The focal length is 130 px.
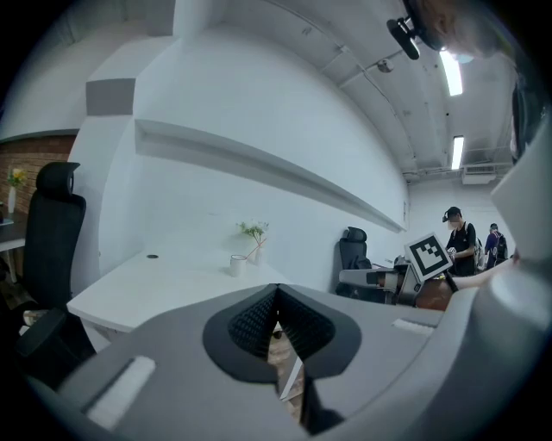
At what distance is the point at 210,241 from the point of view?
0.757m

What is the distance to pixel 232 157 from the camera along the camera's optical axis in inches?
31.76

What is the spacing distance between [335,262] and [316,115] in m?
1.519

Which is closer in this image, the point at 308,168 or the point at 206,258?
the point at 206,258

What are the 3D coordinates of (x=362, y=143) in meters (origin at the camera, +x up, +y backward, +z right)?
(1.029, -1.407, 1.160)

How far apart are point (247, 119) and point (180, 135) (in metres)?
0.423

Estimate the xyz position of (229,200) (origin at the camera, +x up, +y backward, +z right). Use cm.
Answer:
(12.8, -81.1, -29.9)

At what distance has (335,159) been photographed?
3.546ft

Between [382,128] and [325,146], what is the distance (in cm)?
205.0

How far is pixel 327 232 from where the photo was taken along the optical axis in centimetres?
125.9

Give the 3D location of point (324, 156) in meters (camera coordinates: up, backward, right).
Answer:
(0.542, -1.004, 0.413)

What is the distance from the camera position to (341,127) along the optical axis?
1.180 metres

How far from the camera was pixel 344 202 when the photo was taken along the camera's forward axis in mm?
1405

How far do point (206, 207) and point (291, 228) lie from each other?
0.643m

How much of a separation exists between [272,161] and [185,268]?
2.730 feet

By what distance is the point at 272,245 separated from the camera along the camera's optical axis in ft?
3.172

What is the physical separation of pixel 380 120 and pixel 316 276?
9.097ft

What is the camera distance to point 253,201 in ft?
2.912

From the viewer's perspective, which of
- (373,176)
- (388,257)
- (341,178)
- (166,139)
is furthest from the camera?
(388,257)

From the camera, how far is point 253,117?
2.290 feet

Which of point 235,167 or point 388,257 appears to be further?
point 388,257

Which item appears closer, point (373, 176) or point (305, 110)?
point (305, 110)

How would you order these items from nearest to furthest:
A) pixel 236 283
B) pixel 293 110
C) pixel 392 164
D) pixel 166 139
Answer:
pixel 236 283 → pixel 166 139 → pixel 293 110 → pixel 392 164
